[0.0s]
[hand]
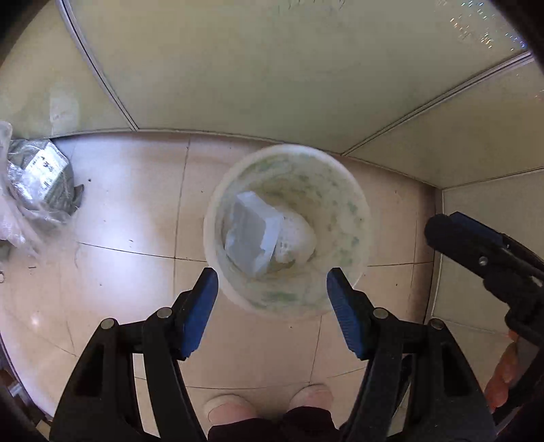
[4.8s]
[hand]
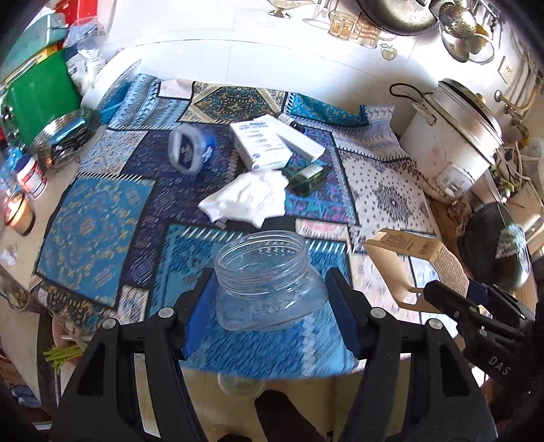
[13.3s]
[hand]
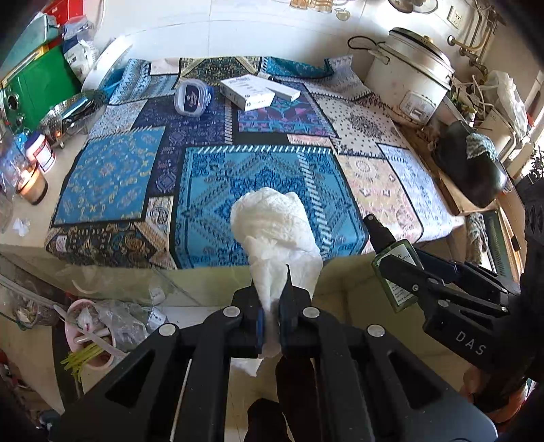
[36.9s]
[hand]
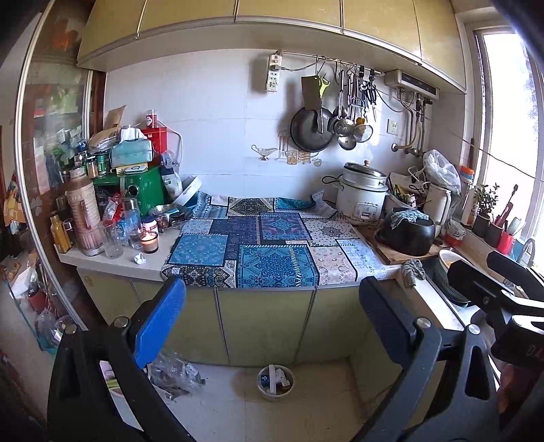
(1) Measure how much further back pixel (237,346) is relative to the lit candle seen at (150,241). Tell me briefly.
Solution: About 7 inches further away.
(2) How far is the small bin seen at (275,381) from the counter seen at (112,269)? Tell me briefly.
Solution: Around 33 inches.
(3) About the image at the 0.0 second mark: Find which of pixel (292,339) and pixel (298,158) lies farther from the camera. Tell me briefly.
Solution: Pixel (292,339), by depth.
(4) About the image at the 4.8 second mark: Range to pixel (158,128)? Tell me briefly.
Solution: About 14 inches.
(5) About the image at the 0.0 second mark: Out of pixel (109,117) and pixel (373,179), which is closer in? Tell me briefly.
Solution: pixel (109,117)
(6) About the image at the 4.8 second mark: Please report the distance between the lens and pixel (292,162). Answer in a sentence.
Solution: It's 15 inches away.
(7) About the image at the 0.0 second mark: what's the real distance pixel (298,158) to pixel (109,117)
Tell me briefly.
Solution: ~12 inches
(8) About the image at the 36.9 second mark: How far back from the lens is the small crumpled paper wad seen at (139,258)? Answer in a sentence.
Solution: The depth is 23 inches.
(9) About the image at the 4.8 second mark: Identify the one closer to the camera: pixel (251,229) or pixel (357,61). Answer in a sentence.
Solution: That's pixel (251,229).
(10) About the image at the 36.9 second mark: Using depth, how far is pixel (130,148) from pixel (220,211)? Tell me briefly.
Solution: About 21 inches apart.
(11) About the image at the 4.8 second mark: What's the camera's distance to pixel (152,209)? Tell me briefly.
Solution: Looks like 10 inches.
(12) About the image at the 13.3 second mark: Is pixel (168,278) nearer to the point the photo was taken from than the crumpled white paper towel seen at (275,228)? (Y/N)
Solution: N
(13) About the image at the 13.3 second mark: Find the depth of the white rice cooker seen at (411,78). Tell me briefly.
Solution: Maybe 14 inches.
